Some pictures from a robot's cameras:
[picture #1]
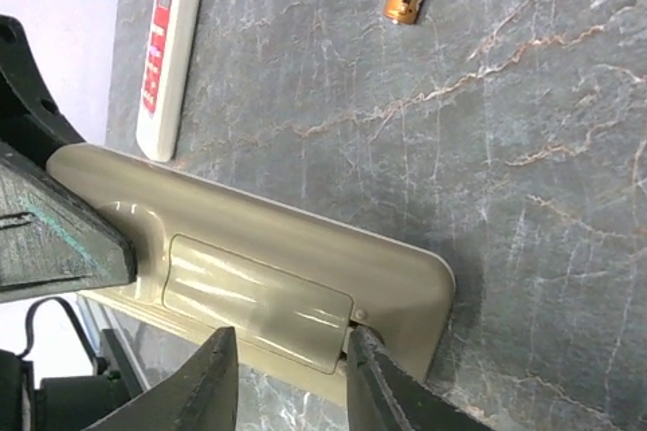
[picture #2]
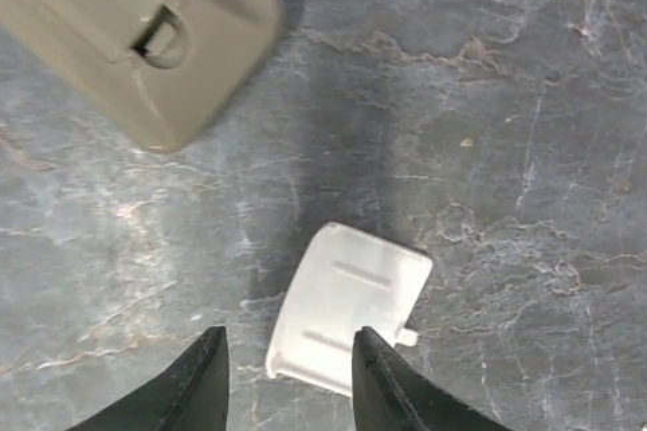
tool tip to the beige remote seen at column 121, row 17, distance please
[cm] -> About 8.4 cm from the beige remote seen at column 121, row 17.
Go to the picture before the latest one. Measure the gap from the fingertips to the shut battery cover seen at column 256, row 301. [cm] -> Distance is 1.5 cm.
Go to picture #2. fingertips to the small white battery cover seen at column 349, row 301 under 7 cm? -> yes
